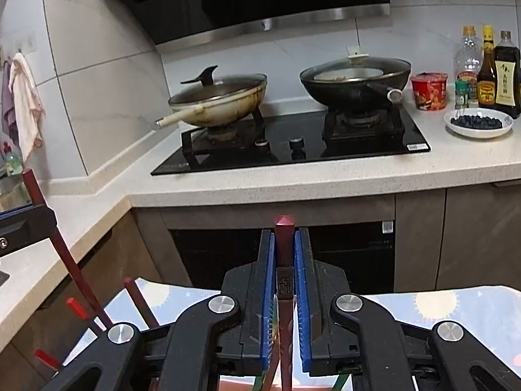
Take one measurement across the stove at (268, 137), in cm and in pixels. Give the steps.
Real span ≈ 70.1 cm
Edge pixels: (181, 145), (415, 124)
Apparent span = √((415 − 181)² + (145 − 124)²) = 235 px
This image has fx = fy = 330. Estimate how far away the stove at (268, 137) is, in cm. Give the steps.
Distance = focal length × real span ÷ apparent span = 330 × 70.1 ÷ 235 = 98.4 cm
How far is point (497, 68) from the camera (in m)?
0.798
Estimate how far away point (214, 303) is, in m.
0.079
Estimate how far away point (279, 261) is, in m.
0.117
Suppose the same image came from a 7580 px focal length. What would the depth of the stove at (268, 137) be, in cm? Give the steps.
Distance = focal length × real span ÷ apparent span = 7580 × 70.1 ÷ 235 = 2261.1 cm
